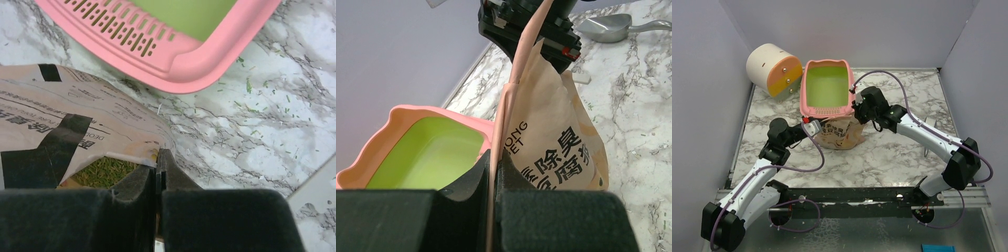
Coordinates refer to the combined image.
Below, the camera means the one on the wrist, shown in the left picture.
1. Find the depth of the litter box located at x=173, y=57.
The litter box located at x=173, y=57 has a depth from the camera of 0.227 m.
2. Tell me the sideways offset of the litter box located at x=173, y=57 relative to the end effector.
To be in line with the litter box located at x=173, y=57, the fingertips should slide 0.014 m right.
